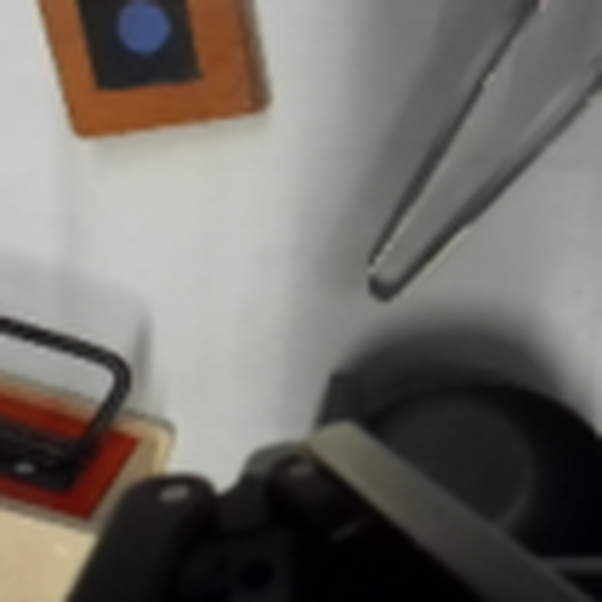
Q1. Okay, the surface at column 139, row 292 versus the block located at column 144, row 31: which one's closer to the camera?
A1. Looks like the block located at column 144, row 31.

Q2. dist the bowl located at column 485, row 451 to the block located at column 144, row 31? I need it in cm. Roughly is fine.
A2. About 30cm.

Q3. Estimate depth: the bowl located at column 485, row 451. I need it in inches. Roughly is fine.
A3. It's 16in away.

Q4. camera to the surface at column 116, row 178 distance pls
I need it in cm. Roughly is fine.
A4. I'd estimate 40cm.

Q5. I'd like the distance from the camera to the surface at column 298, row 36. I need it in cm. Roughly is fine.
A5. It's about 36cm away.

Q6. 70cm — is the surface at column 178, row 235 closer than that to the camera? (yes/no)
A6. yes

